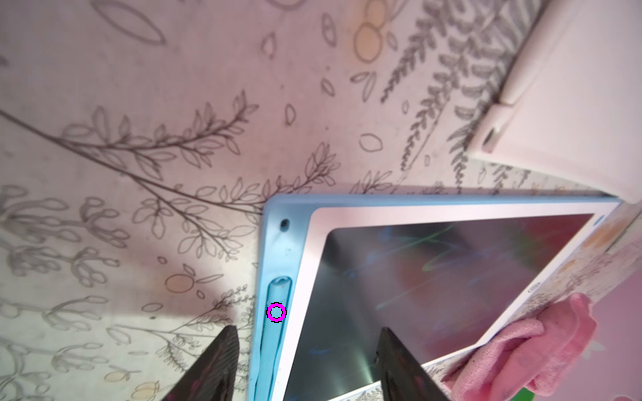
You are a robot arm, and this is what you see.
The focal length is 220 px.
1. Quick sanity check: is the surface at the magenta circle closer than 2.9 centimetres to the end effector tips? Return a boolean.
true
